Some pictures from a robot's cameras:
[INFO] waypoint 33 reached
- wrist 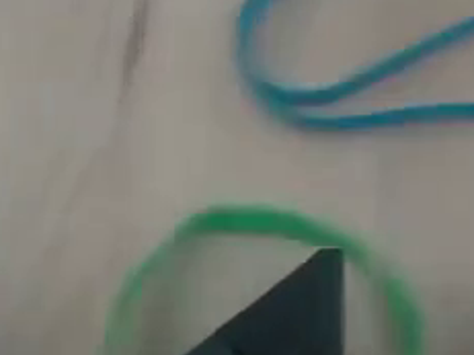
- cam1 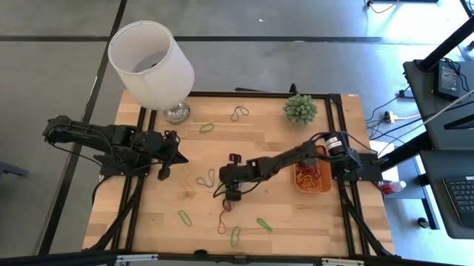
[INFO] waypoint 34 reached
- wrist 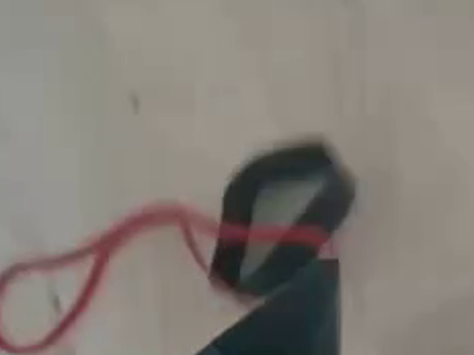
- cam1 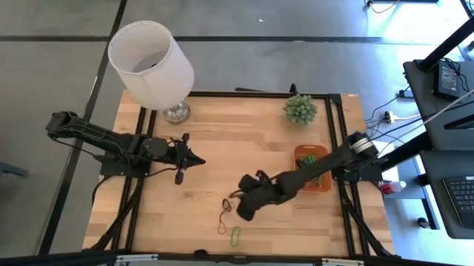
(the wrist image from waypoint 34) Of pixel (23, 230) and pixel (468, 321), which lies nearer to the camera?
Should be pixel (468, 321).
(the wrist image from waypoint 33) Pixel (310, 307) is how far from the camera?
Around 8.6 cm.
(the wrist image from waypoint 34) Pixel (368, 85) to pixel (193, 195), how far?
It comes to 7.1 cm.
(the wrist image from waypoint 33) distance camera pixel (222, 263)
The depth is 12.7 cm.
